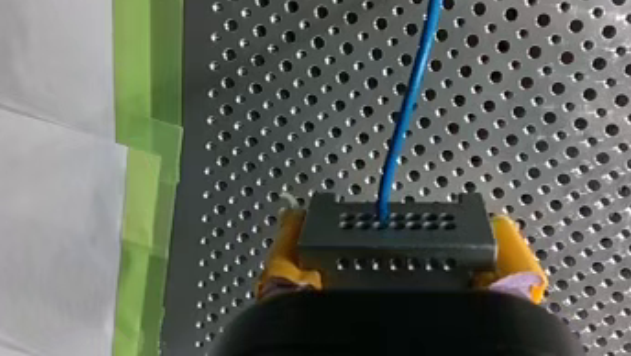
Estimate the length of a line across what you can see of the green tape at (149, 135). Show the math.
Actual size: about 4.8 cm
Endpoints: (118, 135), (181, 136)
Apparent size = sqrt((181 - 118)^2 + (136 - 135)^2) = 63 px
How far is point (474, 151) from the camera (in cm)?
37.8
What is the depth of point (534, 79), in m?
0.357
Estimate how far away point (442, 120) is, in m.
0.373
